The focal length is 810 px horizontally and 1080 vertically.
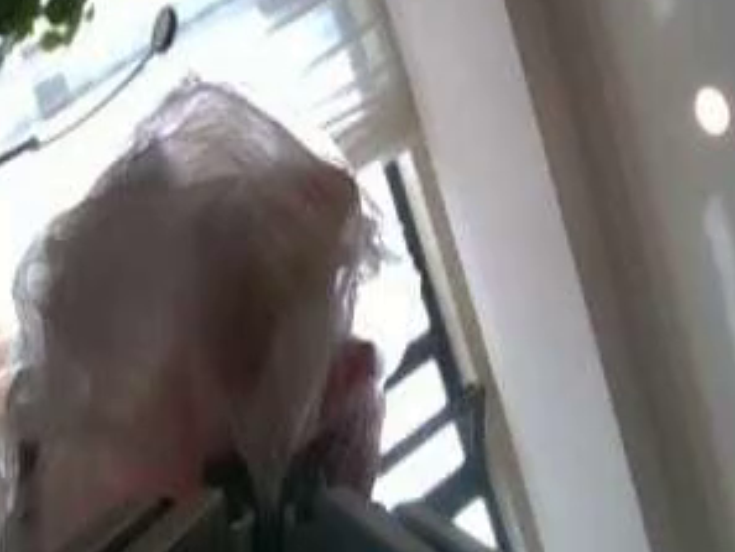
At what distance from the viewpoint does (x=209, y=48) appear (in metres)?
3.20

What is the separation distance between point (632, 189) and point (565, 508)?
3.903 ft

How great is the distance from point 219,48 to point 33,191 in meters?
0.88

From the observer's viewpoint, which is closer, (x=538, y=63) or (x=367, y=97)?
(x=538, y=63)

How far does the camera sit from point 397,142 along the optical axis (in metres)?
3.69

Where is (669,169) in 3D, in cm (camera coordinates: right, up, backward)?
(93.4, 25.9, -275.4)

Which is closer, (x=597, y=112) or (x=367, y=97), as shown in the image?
(x=597, y=112)

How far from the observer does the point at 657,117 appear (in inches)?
106.61

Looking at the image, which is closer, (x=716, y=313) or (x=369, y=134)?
(x=716, y=313)

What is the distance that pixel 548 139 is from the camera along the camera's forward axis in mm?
2861

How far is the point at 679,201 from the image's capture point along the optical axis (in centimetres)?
276.3

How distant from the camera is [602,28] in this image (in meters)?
2.75

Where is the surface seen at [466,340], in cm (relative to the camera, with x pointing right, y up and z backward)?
(44.9, -22.8, -403.5)

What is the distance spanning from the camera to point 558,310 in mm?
3155

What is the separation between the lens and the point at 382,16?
3.62m

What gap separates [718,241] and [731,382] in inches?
15.76

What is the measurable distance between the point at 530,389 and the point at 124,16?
2042mm
